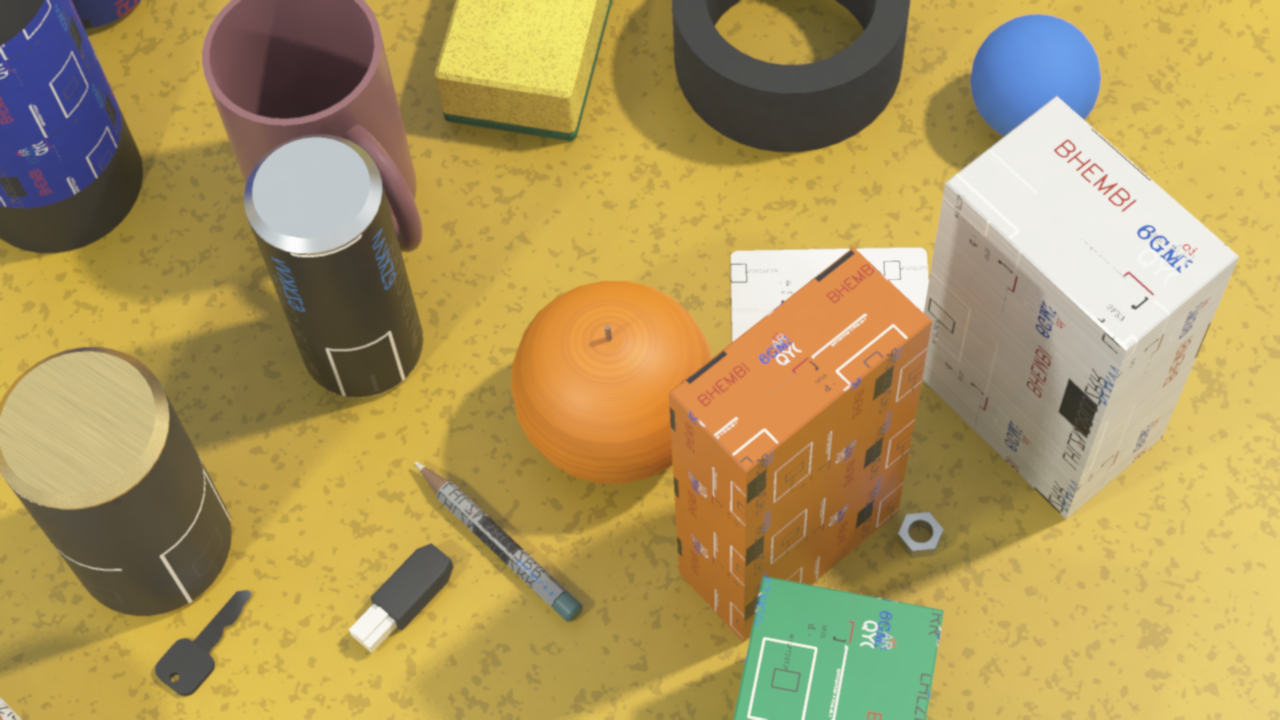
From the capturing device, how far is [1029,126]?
2.638ft

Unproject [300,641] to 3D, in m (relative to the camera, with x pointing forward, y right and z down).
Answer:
(0.889, -0.139, 0.115)

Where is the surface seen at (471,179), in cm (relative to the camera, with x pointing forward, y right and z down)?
(98.5, -7.6, -8.2)

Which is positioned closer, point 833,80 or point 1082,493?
point 1082,493

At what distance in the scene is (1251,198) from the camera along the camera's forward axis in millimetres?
966

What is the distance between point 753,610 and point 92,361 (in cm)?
27.1

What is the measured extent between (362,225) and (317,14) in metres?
0.140

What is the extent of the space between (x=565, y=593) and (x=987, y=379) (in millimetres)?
191

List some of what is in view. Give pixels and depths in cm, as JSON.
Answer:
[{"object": "ball", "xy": [1033, 71], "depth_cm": 93.7}, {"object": "nut", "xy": [920, 523], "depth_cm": 89.8}]

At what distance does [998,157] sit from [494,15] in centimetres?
27.9

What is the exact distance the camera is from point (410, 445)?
92.7cm

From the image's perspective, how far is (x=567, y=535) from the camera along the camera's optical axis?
90.6 centimetres

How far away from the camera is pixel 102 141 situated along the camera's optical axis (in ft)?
3.074

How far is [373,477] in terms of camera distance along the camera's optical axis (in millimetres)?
921

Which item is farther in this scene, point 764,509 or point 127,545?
point 127,545

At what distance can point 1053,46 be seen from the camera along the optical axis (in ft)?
3.079

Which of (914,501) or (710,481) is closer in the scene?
(710,481)

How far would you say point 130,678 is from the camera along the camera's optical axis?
88.5cm
